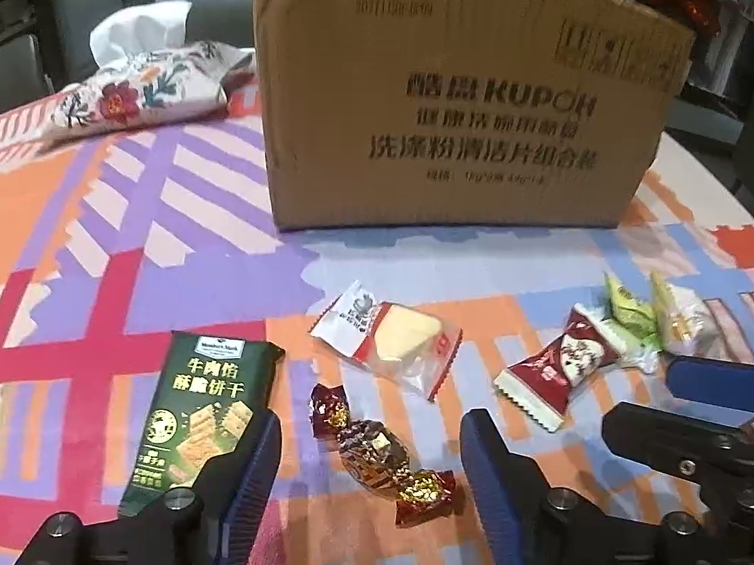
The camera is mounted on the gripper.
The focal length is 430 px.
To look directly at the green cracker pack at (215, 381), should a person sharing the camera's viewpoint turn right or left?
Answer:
left
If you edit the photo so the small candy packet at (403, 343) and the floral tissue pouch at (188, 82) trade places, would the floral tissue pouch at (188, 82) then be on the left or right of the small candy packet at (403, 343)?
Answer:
right
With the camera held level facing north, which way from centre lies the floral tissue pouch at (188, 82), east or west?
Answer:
west
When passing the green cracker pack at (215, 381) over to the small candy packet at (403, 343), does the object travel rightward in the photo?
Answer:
yes
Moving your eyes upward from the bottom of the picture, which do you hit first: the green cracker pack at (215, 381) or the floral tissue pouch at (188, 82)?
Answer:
the green cracker pack
